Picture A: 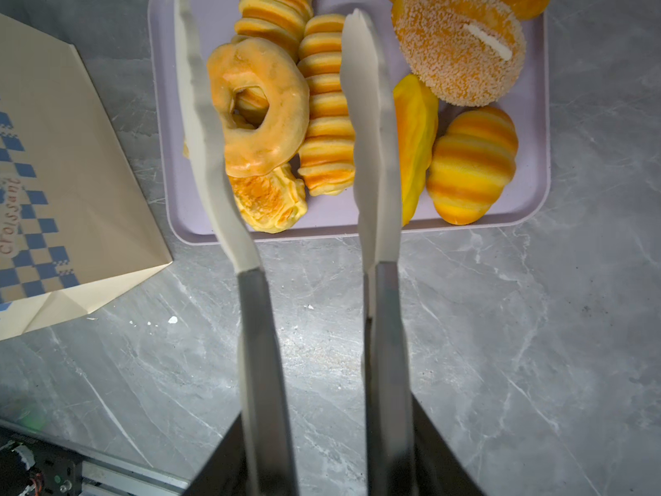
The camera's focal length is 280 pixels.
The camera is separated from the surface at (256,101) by 25.5 centimetres.
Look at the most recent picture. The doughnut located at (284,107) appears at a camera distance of 21.8 centimetres.
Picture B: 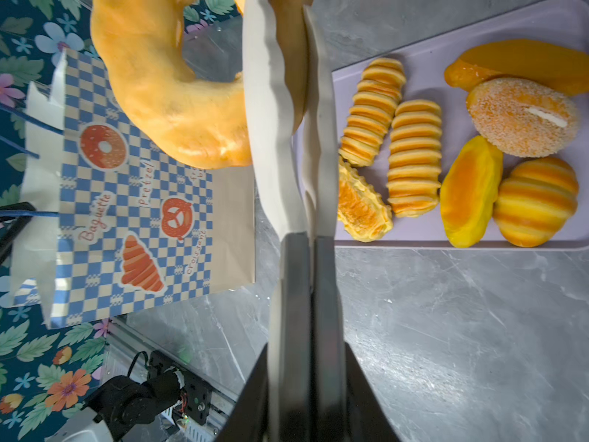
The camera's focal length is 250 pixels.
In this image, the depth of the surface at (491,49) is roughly 26.0 centimetres.
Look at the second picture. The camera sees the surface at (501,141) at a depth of 24.6 centimetres.
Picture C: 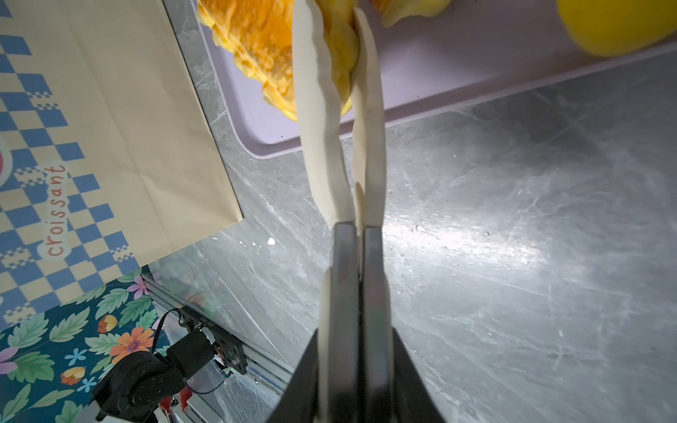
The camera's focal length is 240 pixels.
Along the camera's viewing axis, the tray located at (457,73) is 12.8 centimetres out.
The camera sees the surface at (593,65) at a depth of 9.5 centimetres.
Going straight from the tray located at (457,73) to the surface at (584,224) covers 9.9 centimetres.
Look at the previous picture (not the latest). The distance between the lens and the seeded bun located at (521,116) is 22.6 centimetres.
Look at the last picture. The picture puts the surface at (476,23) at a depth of 11.7 centimetres.
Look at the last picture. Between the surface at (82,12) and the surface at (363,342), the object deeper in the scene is the surface at (82,12).
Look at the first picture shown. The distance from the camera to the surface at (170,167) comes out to 31.4 centimetres.
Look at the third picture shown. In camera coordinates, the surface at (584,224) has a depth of 12.3 centimetres.
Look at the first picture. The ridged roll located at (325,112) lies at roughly 23.8 centimetres from the camera.
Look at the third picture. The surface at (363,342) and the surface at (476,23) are 14.2 centimetres apart.
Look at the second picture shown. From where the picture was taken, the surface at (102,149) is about 27.0 centimetres away.
